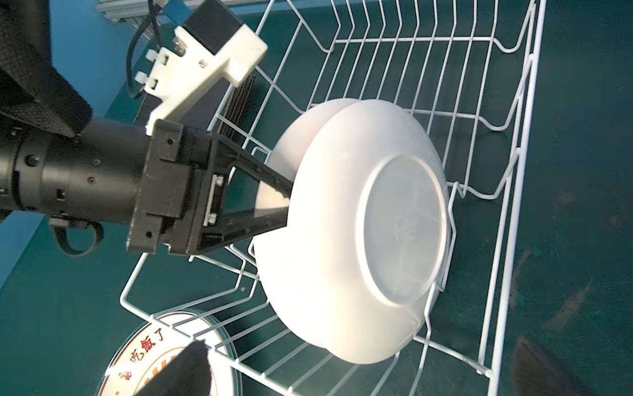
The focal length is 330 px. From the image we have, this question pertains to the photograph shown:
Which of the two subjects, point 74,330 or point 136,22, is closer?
point 74,330

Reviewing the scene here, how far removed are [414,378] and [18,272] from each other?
70.5 centimetres

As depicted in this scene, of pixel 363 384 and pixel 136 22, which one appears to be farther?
pixel 136 22

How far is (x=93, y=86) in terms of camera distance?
2.463ft

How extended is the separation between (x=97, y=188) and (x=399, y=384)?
28.9cm

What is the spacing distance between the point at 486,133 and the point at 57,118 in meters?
0.371

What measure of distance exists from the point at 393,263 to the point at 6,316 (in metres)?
0.693

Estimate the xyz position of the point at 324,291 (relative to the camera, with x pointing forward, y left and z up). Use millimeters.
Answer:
(217, -7, -56)

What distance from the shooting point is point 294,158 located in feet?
0.750

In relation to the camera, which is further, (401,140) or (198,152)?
(401,140)

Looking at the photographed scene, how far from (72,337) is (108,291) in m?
0.075

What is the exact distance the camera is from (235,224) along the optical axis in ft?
0.681

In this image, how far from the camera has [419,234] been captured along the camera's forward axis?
26.5 centimetres

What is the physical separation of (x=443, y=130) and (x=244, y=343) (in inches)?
13.02

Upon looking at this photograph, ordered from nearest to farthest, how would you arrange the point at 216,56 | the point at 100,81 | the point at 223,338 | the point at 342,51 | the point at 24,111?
the point at 24,111
the point at 216,56
the point at 223,338
the point at 342,51
the point at 100,81

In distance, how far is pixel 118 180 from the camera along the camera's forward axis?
189 mm

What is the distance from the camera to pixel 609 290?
262 mm

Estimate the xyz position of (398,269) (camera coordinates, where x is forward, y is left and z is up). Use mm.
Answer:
(246, -64, -50)

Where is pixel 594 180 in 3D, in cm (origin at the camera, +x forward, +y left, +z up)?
(29.1, -27.6, 1.6)

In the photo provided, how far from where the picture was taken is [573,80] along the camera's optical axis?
0.328 m

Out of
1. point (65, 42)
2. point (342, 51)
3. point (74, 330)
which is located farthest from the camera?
point (65, 42)

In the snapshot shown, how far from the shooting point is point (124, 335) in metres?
0.493

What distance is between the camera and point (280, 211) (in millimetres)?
219
